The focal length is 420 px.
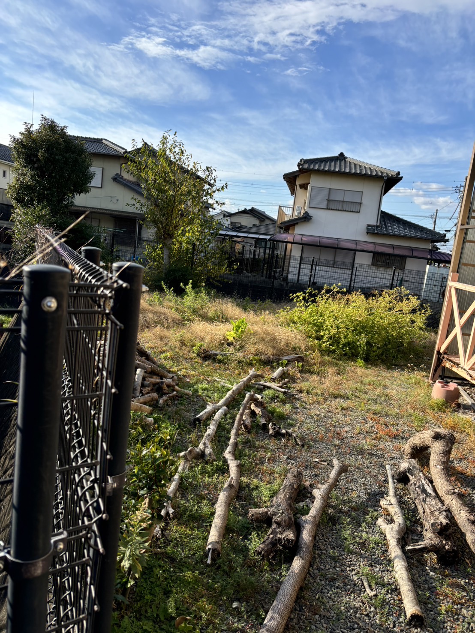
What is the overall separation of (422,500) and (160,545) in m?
2.13

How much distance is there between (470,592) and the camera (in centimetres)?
280

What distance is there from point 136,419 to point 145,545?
2156 mm

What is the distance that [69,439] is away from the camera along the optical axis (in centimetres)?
153

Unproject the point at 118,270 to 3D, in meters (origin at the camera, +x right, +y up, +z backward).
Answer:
(-0.32, 0.13, -1.16)

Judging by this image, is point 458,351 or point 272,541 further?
point 458,351

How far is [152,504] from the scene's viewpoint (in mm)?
2949

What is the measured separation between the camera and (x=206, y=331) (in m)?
8.12

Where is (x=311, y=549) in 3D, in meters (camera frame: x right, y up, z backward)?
(0.51, -1.61, -2.93)

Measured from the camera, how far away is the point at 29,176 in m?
13.3

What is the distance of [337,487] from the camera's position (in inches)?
154

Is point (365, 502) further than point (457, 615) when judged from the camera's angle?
Yes

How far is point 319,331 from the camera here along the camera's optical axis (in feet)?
28.9

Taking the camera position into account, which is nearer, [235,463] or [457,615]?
[457,615]

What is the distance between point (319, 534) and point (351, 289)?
44.1 feet

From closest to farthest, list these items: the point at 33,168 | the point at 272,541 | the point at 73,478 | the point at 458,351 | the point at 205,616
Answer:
the point at 73,478 → the point at 205,616 → the point at 272,541 → the point at 458,351 → the point at 33,168

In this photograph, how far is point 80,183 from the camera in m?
14.0

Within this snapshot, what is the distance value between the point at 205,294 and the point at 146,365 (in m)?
6.24

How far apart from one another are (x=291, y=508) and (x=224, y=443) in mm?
1292

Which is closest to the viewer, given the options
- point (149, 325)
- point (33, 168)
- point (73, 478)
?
point (73, 478)

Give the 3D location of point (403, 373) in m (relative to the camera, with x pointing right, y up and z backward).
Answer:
(3.11, -1.07, -7.95)

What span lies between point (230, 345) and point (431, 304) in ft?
34.8

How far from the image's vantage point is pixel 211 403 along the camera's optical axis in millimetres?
5480
